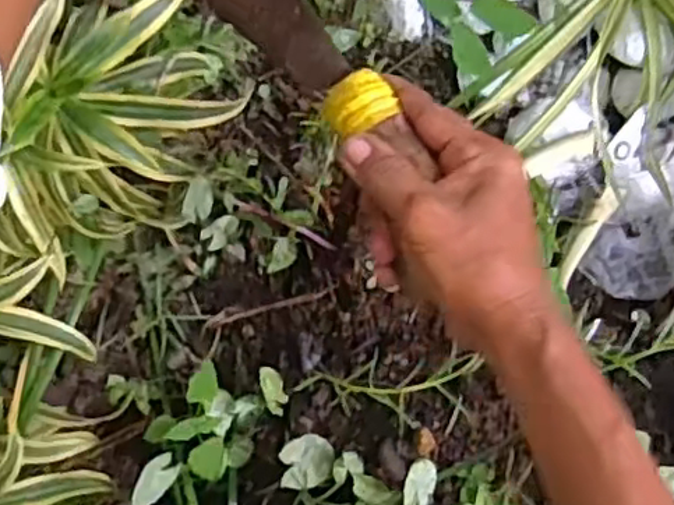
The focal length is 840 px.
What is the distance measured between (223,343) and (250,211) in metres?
0.096

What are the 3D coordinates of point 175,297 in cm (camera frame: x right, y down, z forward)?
(-11.1, 3.0, 59.1)

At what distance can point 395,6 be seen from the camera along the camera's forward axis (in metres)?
0.610

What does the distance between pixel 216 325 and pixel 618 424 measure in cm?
33.7

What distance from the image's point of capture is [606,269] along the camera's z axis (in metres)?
0.598

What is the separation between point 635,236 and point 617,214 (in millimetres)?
27

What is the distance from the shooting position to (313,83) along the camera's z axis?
0.434 meters

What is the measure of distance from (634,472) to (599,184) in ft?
0.989

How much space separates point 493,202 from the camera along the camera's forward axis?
1.166ft

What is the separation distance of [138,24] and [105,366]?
23.7cm

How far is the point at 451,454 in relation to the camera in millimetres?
584

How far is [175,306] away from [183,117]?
0.480 feet

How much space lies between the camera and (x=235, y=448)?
550mm

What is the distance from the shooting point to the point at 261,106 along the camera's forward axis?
0.611 metres

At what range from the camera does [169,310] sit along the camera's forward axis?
1.909 feet

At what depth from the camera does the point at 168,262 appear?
23.40 inches

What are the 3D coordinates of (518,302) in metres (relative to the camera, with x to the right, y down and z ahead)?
(0.074, 0.019, 0.339)

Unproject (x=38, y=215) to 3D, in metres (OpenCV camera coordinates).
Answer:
(-0.164, -0.022, 0.472)
